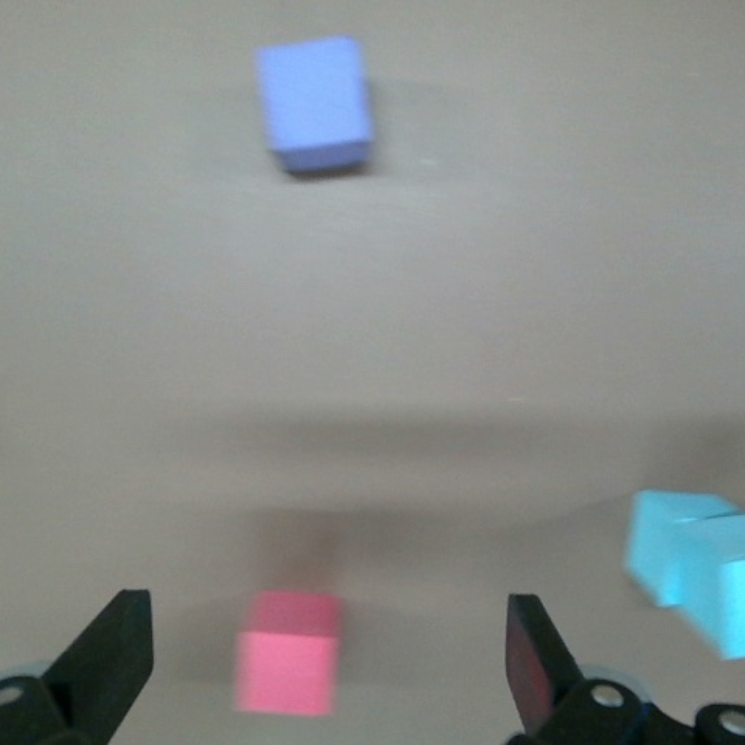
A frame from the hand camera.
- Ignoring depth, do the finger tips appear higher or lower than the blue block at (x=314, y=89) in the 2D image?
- Lower
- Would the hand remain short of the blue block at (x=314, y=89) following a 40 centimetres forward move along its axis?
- No
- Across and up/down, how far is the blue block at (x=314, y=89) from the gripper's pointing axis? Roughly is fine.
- 2 centimetres left; 22 centimetres up
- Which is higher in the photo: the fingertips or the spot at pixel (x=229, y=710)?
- The fingertips
